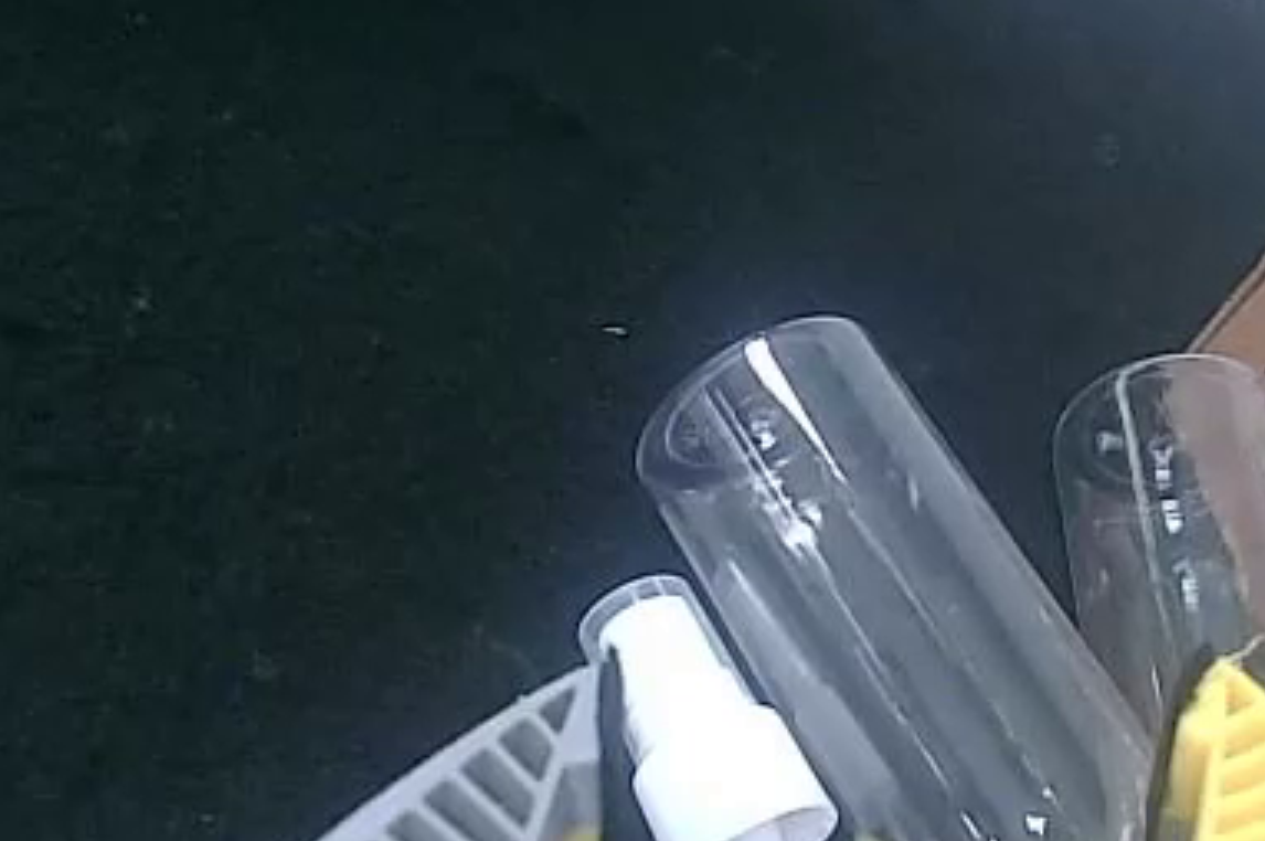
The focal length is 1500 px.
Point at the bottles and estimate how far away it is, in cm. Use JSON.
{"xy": [912, 637], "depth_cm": 19.9}
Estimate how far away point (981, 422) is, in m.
0.279
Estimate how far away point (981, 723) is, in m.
0.195
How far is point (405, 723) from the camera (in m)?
0.197
